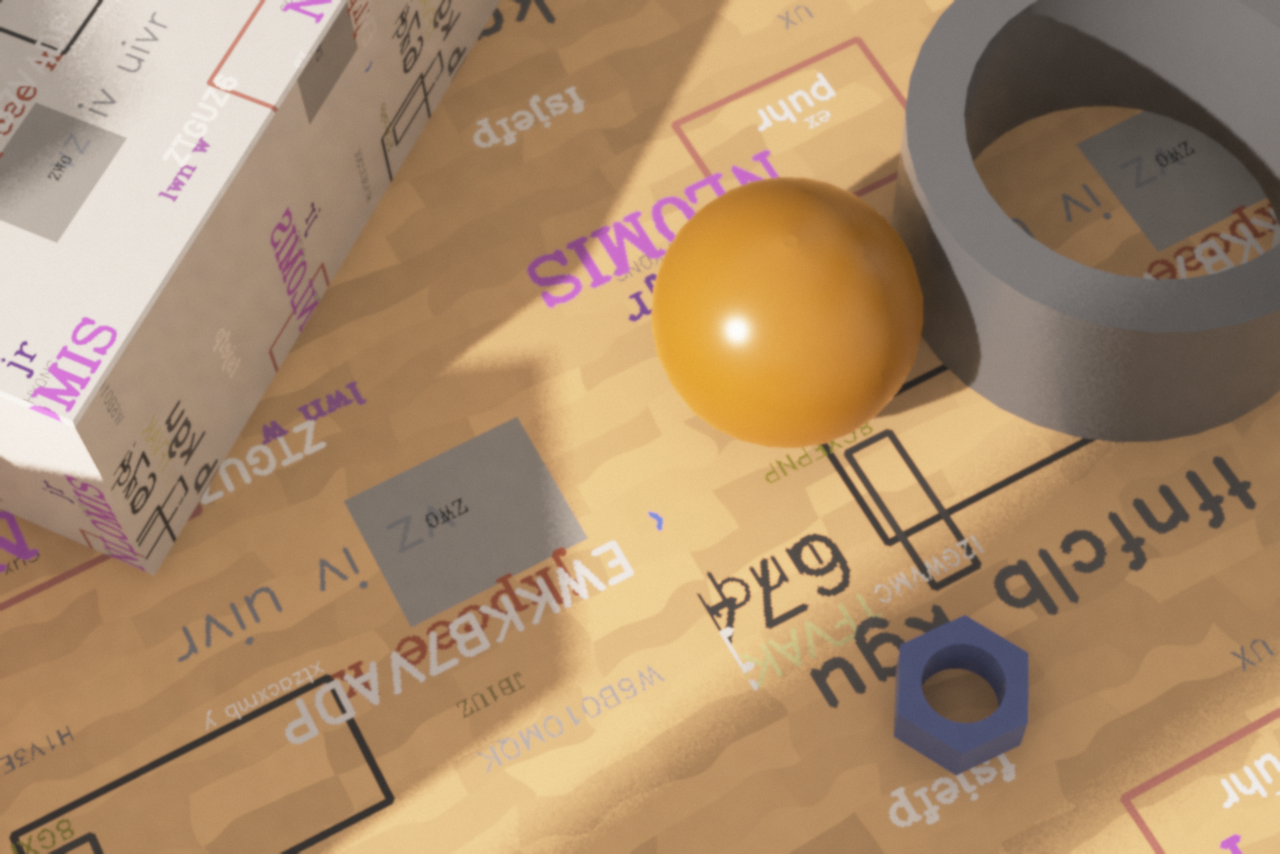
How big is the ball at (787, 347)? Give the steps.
Actual size ≈ 5.5 cm
Edges: (787, 177), (787, 447)
Size in pixels = 447 - 177 = 270 px
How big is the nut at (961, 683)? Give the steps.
Actual size ≈ 3.1 cm
Edges: (960, 773), (962, 616)
Size in pixels = √((962 - 960)² + (773 - 616)²) = 157 px
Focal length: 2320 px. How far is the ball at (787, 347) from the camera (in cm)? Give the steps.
Depth = focal length · actual size / size in pixels = 2320 · 5.5 / 270 = 47.3 cm
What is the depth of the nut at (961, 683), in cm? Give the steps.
Depth = focal length · actual size / size in pixels = 2320 · 3.1 / 157 = 45.8 cm
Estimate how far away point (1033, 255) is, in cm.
46.7
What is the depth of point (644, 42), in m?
0.554
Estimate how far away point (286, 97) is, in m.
0.466
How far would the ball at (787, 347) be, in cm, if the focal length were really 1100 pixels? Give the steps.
Depth = focal length · actual size / size in pixels = 1100 · 5.5 / 270 = 22.4 cm
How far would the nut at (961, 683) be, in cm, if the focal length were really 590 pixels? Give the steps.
Depth = focal length · actual size / size in pixels = 590 · 3.1 / 157 = 11.6 cm
